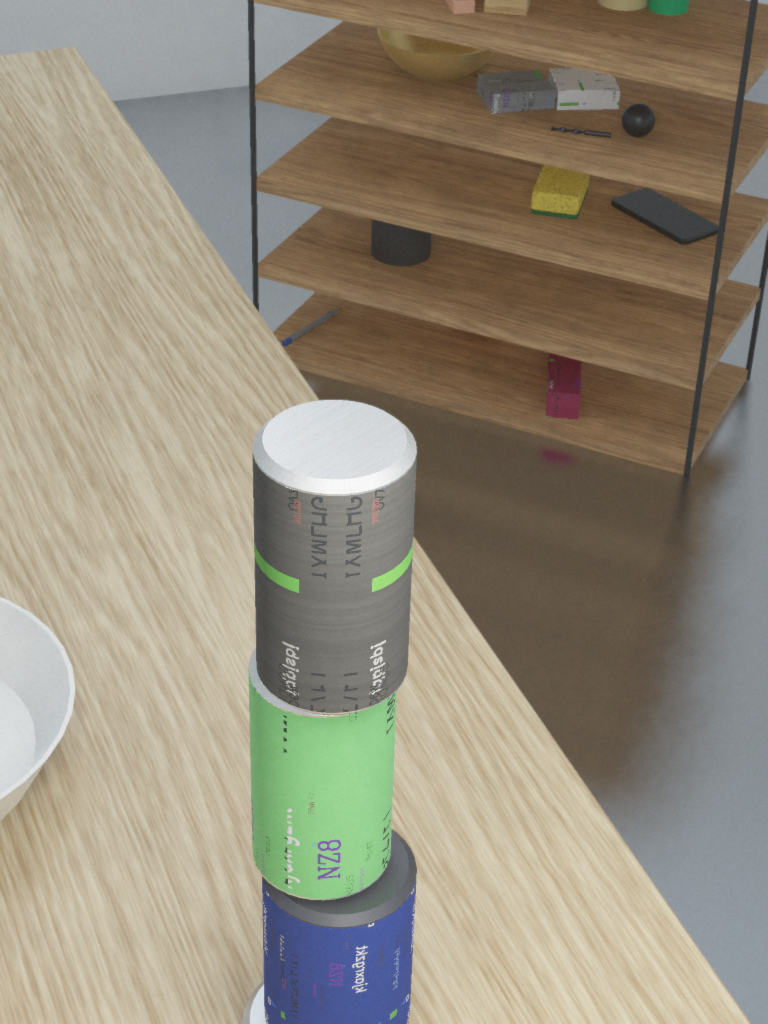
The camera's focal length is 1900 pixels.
What's the depth of the can at pixel (342, 950) in this frame (cm)? Just the number. 88.8
What is the depth value of the point at (6, 358) (cm)? Just the number. 155.1
How far back from the lens is the point at (261, 969) (cm)? Just the number. 103.8
Kindly provide the distance between the can at pixel (342, 950) and the point at (17, 787). Answer in cm. Just the number. 27.9
Is the point at (692, 399) less than 600 centimeters out from the lens? (yes/no) yes
